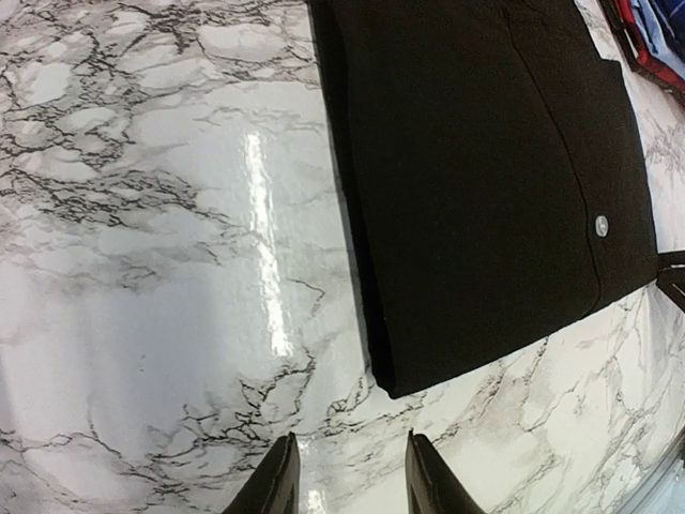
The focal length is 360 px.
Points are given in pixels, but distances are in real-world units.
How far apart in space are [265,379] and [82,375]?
73 mm

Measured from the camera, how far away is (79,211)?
11.0cm

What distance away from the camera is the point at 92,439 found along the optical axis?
105 mm

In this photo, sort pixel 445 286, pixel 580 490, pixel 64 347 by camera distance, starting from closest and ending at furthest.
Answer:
pixel 64 347 → pixel 445 286 → pixel 580 490

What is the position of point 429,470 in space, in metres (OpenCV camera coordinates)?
(0.018, 0.046, 0.071)

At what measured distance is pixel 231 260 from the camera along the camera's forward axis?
13.0 cm

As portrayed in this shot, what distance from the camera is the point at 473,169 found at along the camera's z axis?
0.534 ft

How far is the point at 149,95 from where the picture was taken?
0.121m

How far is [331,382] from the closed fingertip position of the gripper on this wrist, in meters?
0.048

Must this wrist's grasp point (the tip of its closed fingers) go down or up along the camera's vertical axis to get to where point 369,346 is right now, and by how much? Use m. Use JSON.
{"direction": "up", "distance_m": 0.019}

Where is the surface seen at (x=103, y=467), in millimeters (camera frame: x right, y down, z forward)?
(-98, 81, 105)

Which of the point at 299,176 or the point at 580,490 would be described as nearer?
the point at 299,176

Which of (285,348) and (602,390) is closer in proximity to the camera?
(285,348)

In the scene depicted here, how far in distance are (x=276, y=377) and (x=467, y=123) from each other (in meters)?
0.145

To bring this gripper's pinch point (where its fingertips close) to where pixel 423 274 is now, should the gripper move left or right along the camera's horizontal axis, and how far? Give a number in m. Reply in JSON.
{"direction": "right", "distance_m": 0.030}

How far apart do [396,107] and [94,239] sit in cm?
13.7

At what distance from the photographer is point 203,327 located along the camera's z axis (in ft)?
0.410

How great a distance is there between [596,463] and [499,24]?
12.62 inches

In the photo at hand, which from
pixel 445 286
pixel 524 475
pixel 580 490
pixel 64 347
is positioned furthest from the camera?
pixel 580 490

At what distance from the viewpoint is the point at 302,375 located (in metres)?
0.136

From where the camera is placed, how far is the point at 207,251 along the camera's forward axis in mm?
127

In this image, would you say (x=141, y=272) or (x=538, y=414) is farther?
(x=538, y=414)

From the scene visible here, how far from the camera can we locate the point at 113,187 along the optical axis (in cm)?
11.6

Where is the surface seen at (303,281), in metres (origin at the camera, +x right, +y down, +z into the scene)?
(-0.018, 0.007, 0.139)

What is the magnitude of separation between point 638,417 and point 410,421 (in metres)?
0.248

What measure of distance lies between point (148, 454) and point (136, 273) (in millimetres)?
71

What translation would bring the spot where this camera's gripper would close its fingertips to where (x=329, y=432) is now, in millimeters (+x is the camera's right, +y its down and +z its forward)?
(-9, 16, 45)
